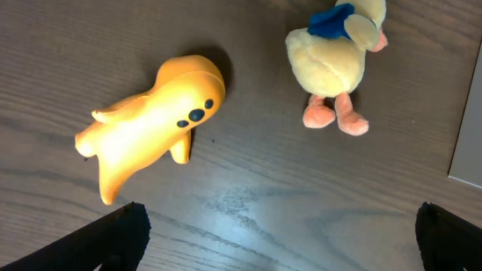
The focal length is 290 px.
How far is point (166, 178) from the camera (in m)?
0.302
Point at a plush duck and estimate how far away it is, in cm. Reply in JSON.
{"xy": [328, 46], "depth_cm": 24.3}
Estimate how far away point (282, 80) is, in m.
0.303
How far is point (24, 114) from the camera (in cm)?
30.0
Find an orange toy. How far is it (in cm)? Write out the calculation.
Location: (141, 128)
Opposite edges: (99, 164), (223, 80)
Apparent size = sqrt((223 - 99)^2 + (164 - 80)^2) = 150 px
Actual size ≈ 12.8 cm
Depth = focal length * actual size / apparent size = 290 * 12.8 / 150 = 24.7 cm
